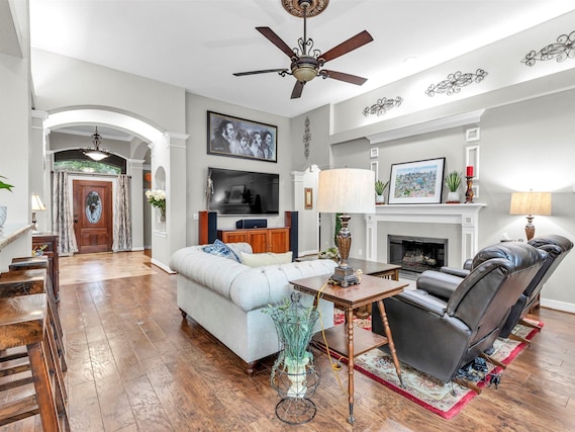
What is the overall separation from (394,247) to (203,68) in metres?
4.34

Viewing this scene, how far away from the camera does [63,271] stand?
5.92m

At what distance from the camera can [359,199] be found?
1945 millimetres

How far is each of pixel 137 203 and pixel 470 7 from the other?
27.9 ft

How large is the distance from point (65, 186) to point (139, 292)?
17.3 ft

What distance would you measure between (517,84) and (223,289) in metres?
4.33

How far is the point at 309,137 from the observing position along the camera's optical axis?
6891 mm

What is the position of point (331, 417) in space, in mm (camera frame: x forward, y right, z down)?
(1748, 259, 1157)

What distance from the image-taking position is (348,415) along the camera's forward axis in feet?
5.78

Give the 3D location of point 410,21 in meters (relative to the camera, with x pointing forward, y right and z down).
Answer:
(3.63, 1.49, -2.34)

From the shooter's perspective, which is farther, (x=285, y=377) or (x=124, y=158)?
(x=124, y=158)

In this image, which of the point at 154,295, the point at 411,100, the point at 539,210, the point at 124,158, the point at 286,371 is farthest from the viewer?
the point at 124,158

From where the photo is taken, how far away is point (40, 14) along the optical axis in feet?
11.9

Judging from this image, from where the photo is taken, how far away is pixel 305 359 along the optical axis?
177 centimetres

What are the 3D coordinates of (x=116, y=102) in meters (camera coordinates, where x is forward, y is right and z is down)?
(4.96, -2.70, -1.80)

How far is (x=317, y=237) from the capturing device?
8068mm

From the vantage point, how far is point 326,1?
2681 millimetres

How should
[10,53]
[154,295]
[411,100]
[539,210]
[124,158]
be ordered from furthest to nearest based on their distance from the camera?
1. [124,158]
2. [411,100]
3. [154,295]
4. [539,210]
5. [10,53]

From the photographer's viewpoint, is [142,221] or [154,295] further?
[142,221]

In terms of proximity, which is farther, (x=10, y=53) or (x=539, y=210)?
(x=539, y=210)

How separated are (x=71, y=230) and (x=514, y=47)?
31.8 feet

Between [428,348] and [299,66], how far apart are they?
262cm

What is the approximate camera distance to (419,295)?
2061 millimetres
